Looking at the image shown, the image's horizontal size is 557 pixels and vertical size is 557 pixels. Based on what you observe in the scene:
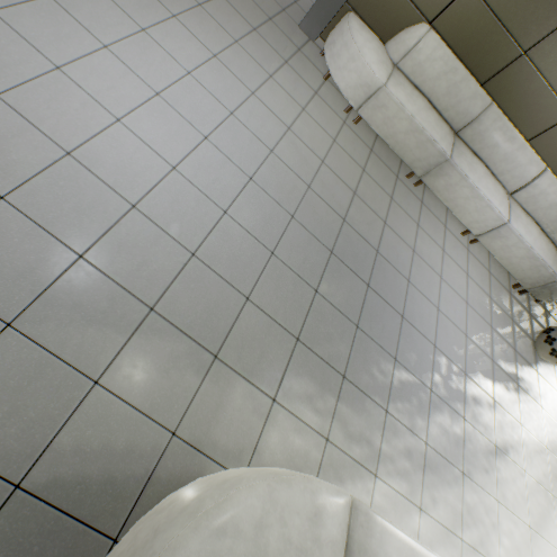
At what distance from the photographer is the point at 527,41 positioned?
13.5ft

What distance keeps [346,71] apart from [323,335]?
326 cm

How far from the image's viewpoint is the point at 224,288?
8.24 ft

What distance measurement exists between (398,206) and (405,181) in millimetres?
596

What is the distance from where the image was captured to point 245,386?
2.34m

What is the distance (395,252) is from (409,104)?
6.00ft

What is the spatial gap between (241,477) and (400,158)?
4.65 meters

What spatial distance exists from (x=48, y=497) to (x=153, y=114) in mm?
2501

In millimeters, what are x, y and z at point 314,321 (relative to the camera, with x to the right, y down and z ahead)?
(279, 336, 2915)

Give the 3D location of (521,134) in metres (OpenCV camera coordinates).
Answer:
(3.18, -1.90, 4.83)

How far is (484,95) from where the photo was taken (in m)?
4.56

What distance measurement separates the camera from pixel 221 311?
2.43 metres

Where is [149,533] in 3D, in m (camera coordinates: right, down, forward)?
(-0.50, 0.97, 1.39)

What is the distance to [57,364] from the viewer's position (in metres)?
1.76

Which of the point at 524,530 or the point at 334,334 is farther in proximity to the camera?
the point at 524,530

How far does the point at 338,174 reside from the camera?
3931 millimetres

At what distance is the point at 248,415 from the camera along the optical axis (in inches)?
89.7

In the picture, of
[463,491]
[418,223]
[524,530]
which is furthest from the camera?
[418,223]

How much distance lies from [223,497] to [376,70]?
444 cm

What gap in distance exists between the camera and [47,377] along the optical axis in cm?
171

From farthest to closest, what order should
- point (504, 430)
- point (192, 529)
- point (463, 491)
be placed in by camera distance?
point (504, 430) → point (463, 491) → point (192, 529)

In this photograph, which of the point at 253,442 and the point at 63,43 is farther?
the point at 63,43
